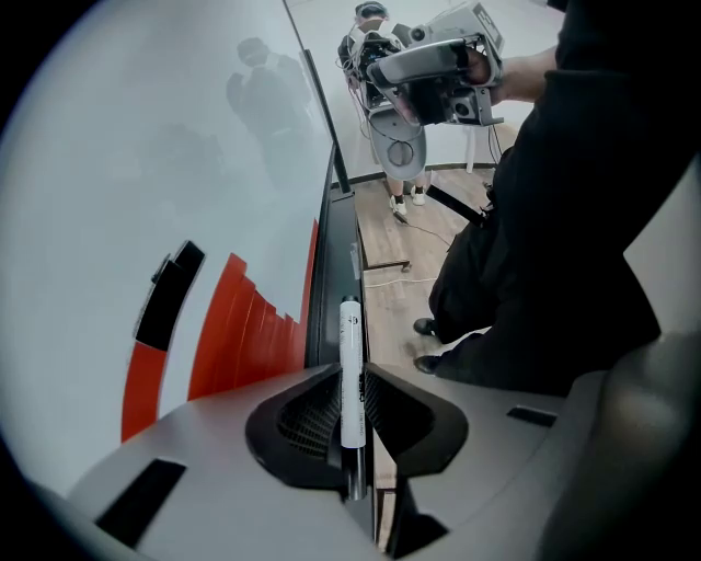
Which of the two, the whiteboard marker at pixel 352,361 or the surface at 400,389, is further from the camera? The whiteboard marker at pixel 352,361
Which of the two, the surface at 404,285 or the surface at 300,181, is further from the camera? The surface at 404,285
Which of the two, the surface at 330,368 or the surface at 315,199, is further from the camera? The surface at 315,199
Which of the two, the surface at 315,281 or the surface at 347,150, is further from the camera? The surface at 347,150
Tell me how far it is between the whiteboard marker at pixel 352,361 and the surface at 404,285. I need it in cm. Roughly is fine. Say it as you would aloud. Eighty-five centimetres
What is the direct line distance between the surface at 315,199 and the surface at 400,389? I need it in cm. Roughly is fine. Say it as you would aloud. Twenty-three centimetres
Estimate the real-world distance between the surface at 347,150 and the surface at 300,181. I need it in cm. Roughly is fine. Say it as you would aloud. One hundred sixty-five centimetres
